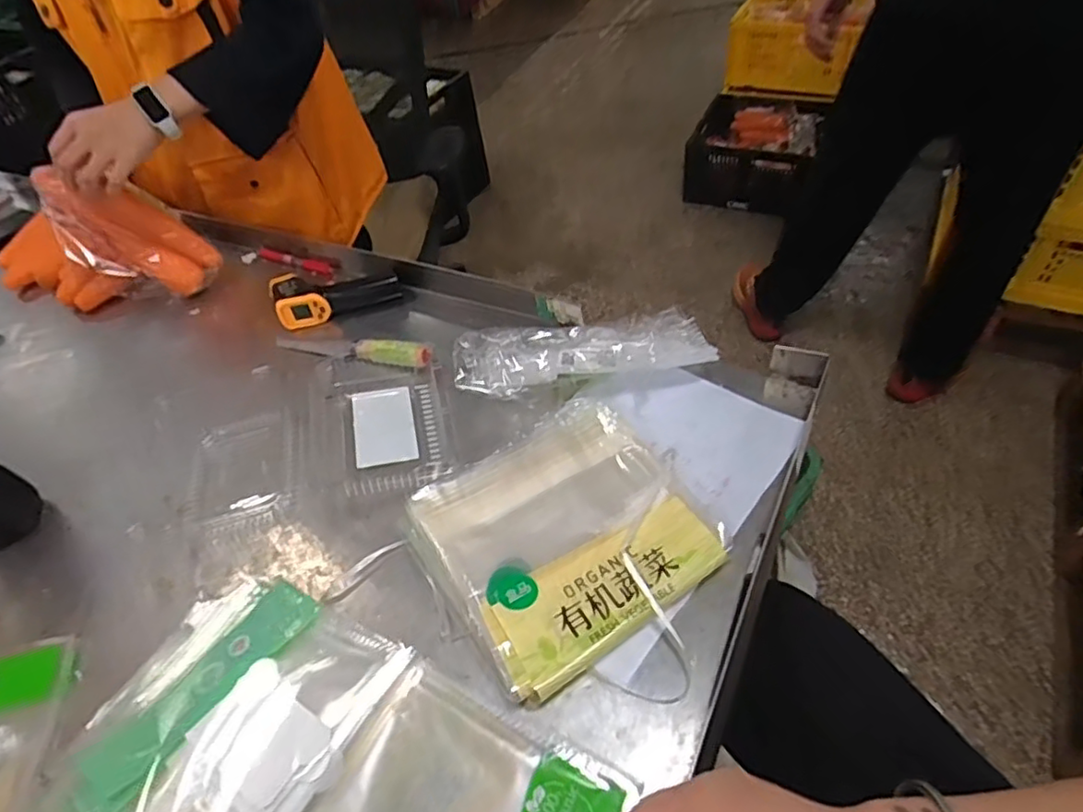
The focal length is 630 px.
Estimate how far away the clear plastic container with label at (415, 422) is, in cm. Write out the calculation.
Edges: (374, 365), (373, 495)
Real span ≈ 13.5 cm
Apparent span = √((374 - 373)² + (495 - 365)²) = 130 px
Depth = focal length × real span / apparent span = 630 × 13.5 / 130 = 65.4 cm
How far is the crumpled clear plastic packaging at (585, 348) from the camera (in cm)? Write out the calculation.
Edges: (454, 369), (707, 340)
Real span ≈ 25.9 cm
Apparent span = √((707 - 454)² + (369 - 340)²) = 255 px
Depth = focal length × real span / apparent span = 630 × 25.9 / 255 = 64.0 cm
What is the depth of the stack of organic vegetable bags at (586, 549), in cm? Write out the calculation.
Edges: (454, 603), (668, 468)
Real span ≈ 21.4 cm
Apparent span = √((668 - 454)² + (603 - 468)²) = 253 px
Depth = focal length × real span / apparent span = 630 × 21.4 / 253 = 53.3 cm
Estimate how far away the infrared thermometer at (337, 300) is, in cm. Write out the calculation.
Edges: (275, 313), (396, 275)
Real span ≈ 15.7 cm
Apparent span = √((396 - 275)² + (313 - 275)²) = 127 px
Depth = focal length × real span / apparent span = 630 × 15.7 / 127 = 77.9 cm
